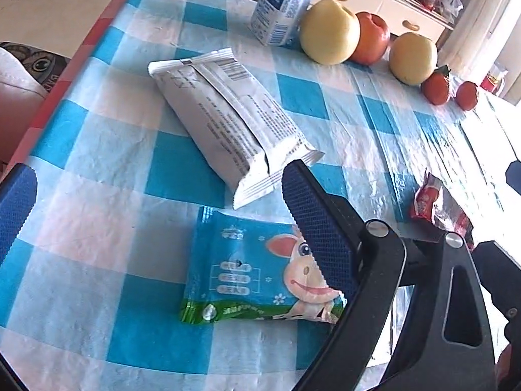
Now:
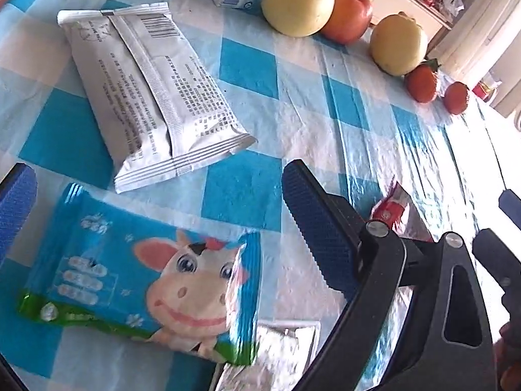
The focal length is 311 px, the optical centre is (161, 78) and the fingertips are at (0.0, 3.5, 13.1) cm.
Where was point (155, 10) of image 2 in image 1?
[224, 56]
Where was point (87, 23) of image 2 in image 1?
[177, 73]
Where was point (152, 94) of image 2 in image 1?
[248, 127]
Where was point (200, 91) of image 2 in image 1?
[279, 121]
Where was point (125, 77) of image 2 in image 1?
[224, 115]
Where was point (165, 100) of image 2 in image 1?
[258, 131]
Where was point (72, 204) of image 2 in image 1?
[208, 223]
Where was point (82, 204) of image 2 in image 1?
[215, 221]
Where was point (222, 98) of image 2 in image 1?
[294, 124]
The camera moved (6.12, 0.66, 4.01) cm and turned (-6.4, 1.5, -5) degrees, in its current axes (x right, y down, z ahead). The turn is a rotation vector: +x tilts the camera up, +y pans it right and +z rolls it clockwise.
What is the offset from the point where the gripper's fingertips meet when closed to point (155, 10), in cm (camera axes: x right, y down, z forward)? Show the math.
Match in image 1: (224, 56)
Lens distortion: small
Without the rotation = (224, 56) rotated by (6.4, -1.5, 5) degrees = (220, 26)
Shift in x = 220 - 155 = 65 px
Pixels from centre = 220 - 161 = 59 px
Depth = (focal length · move right - pixels from centre · move ahead) / shift = (311 · 6.12 - 59 · 4.01) / 65 = (1903.32 - 236.59) / 65 = 1666.73 / 65 = 25.6 cm
Right of the camera = (x - centre x) · depth / focal length = (155 - 161) · 25.6 / 311 = -0.5 cm
Down from the camera = (y - centre y) · depth / focal length = (10 - 78) · 25.6 / 311 = -5.6 cm
Offset = (right, down, depth) - fingertips = (-0.5, -5.6, 25.6) - (0.0, 3.5, 13.1) = (-0.5, -9.1, 12.5) cm
Between the fingers? no
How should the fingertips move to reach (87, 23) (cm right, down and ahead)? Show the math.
Match in image 1: (177, 73)
Lens distortion: small
Without the rotation = (177, 73) rotated by (6.4, -1.5, 5) degrees = (171, 39)
Shift in x = 171 - 87 = 84 px
Pixels from centre = 171 - 161 = 10 px
Depth = (focal length · move right - pixels from centre · move ahead) / shift = (311 · 6.12 - 10 · 4.01) / 84 = (1903.32 - 40.1) / 84 = 1863.22 / 84 = 22.2 cm
Right of the camera ≈ -5.4 cm
Down from the camera ≈ -4.0 cm
Offset = (right, down, depth) - fingertips = (-5.4, -4.0, 22.2) - (0.0, 3.5, 13.1) = (-5.4, -7.5, 9.1) cm
Between the fingers? no
